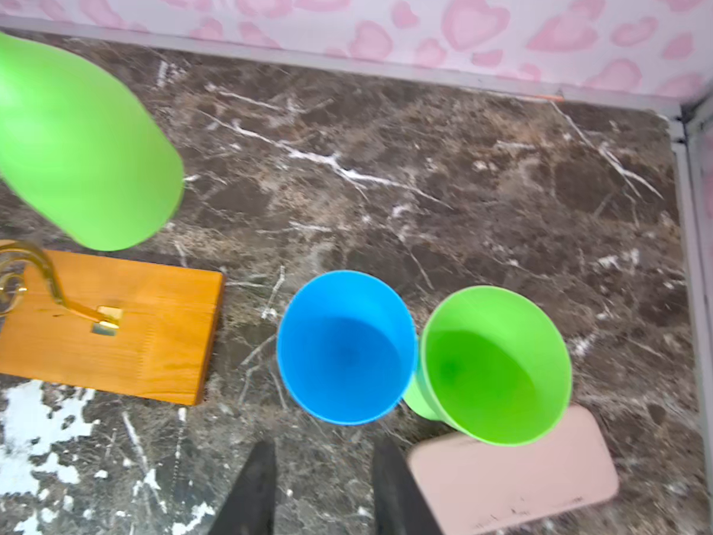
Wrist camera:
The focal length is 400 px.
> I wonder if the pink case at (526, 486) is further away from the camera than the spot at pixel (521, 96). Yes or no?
No
